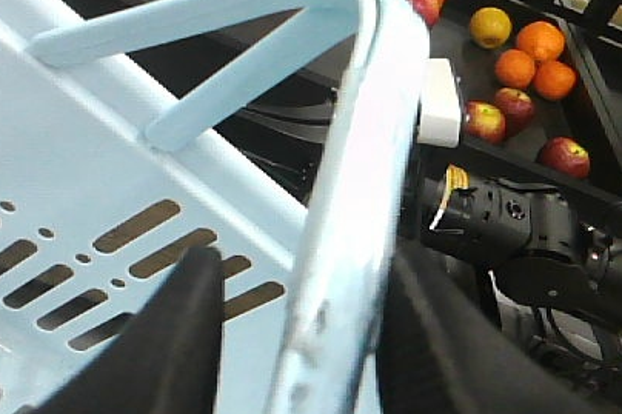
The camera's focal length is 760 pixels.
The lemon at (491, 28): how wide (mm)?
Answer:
80 millimetres
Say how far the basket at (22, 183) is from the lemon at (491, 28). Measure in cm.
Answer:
133.7 centimetres
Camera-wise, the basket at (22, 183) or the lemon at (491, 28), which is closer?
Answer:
the basket
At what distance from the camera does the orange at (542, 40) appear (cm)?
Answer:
151.1 centimetres
